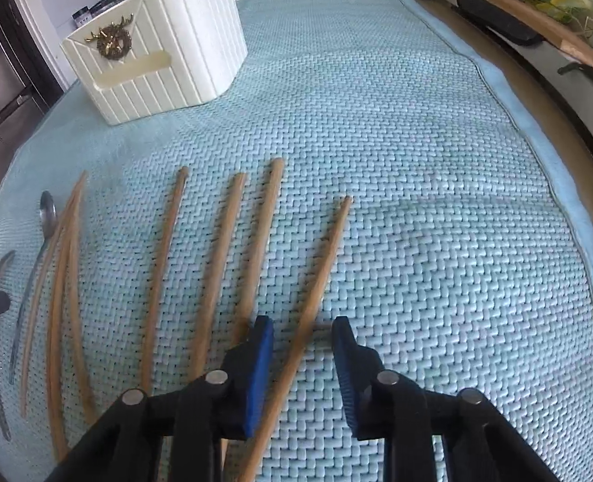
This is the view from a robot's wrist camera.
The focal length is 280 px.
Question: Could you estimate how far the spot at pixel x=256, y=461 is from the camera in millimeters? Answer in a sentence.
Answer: Measured from the camera, the spot at pixel x=256, y=461 is 97 millimeters away.

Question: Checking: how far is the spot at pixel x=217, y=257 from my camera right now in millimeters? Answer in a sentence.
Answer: The z-distance from the camera to the spot at pixel x=217, y=257 is 149 millimeters.

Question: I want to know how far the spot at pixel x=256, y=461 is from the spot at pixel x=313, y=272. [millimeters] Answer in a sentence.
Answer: Measured point to point, the spot at pixel x=256, y=461 and the spot at pixel x=313, y=272 are 98 millimeters apart.

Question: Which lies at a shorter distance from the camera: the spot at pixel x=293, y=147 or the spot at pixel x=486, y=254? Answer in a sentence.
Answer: Of the spot at pixel x=293, y=147 and the spot at pixel x=486, y=254, nearest the camera position is the spot at pixel x=486, y=254.

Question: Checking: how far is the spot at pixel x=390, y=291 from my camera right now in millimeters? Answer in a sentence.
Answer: The spot at pixel x=390, y=291 has a depth from the camera of 132 millimeters.

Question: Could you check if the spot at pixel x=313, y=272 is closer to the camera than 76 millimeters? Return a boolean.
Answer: False

